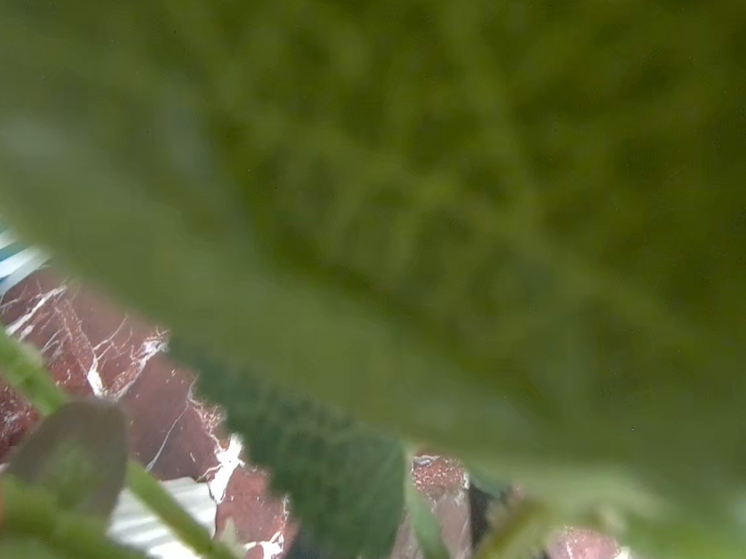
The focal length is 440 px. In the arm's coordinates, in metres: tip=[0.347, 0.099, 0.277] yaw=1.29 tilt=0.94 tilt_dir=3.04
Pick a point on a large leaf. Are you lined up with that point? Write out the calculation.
Large leaf: pixel (333, 462)
Spot straight below the gripper: (500, 459)
Error right in the picture ≈ 0.000 m
Error up in the picture ≈ 0.002 m
Picture right, in the arm's axes = (cos(yaw), sin(yaw)) = (cos(1.29), sin(1.29)) = (0.277, 0.961)
Picture up, in the arm's axes = (-sin(yaw), cos(yaw)) = (-0.961, 0.277)
Move = error right * picture right + error up * picture up = 0.000 * (0.277, 0.961) + 0.002 * (-0.961, 0.277) = (-0.002, 0.001) m
New position = tip + move = (0.347, 0.099) + (-0.002, 0.001) = (0.345, 0.100) m
Length of the move = sqrt((-0.002)^2 + 0.001^2) = 0.002 m
Lined up (within 0.02 m)? 0.002 < 0.02, so yes
